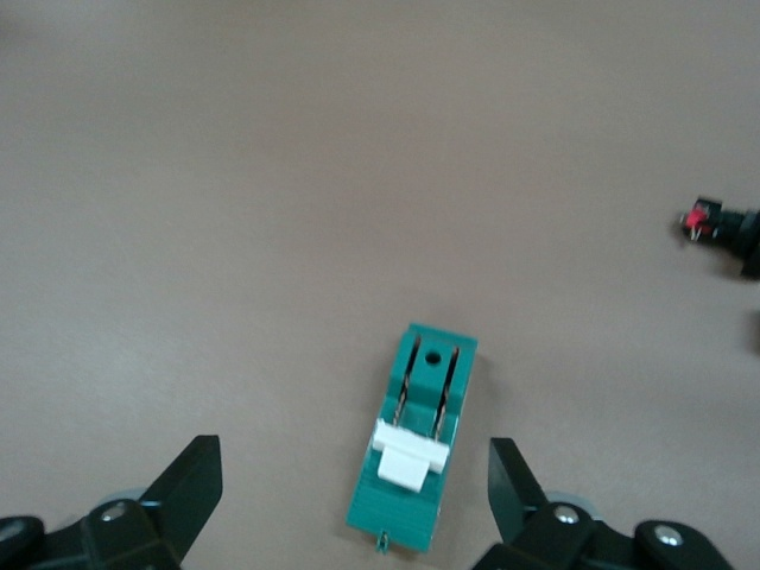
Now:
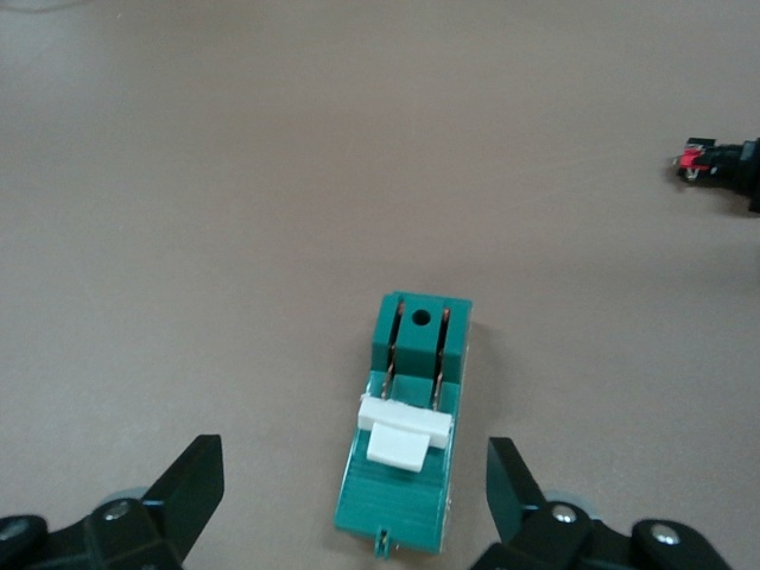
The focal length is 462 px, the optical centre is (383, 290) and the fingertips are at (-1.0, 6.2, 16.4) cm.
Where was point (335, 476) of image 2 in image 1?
[348, 477]
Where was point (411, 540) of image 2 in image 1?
[406, 541]
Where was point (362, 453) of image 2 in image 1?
[373, 468]
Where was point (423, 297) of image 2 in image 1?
[436, 334]
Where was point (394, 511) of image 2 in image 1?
[395, 518]
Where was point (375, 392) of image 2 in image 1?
[388, 417]
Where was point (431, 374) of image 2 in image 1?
[436, 405]
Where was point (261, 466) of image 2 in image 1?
[285, 460]
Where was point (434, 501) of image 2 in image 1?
[427, 513]
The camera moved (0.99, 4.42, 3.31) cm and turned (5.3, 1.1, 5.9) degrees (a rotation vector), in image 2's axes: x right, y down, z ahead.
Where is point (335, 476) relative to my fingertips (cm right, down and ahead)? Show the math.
Same point in image 1: (348, 477)
Lens distortion: small
Without the rotation = (348, 477) rotated by (-5.3, -1.1, -5.9) degrees = (360, 532)
Disparity in y = 532 - 476 = 56 px
Pixels from centre = 532 - 290 = 242 px
Depth = (focal length × move down - pixels from centre × move ahead) / disparity = (462 × 4.42 - 242 × 3.31) / 56 = (2042.04 - 801.02) / 56 = 1241.02 / 56 = 22.2 cm
Right of the camera = (x - centre x) × depth / focal length = (335 - 383) × 22.2 / 462 = -2.3 cm
Down from the camera = (y - centre y) × depth / focal length = (476 - 290) × 22.2 / 462 = 8.9 cm
From the fingertips = (right, down, depth) - fingertips = (-2.3, 8.9, 22.2) - (-1.0, 6.2, 16.4) = (-1.3, 2.7, 5.8) cm
Is that point where the fingertips would close? no
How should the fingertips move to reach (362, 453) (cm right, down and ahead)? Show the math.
Same point in image 1: (373, 468)
Lens distortion: small
Without the rotation = (373, 468) rotated by (-5.3, -1.1, -5.9) degrees = (385, 520)
Disparity in y = 520 - 453 = 67 px
Pixels from centre = 520 - 290 = 230 px
Depth = (focal length × move down - pixels from centre × move ahead) / disparity = (462 × 4.42 - 230 × 3.31) / 67 = (2042.04 - 761.3) / 67 = 1280.74 / 67 = 19.1 cm
Right of the camera = (x - centre x) × depth / focal length = (362 - 383) × 19.1 / 462 = -0.9 cm
Down from the camera = (y - centre y) × depth / focal length = (453 - 290) × 19.1 / 462 = 6.7 cm
From the fingertips = (right, down, depth) - fingertips = (-0.9, 6.7, 19.1) - (-1.0, 6.2, 16.4) = (0.1, 0.5, 2.7) cm
Is that point where the fingertips would close? no
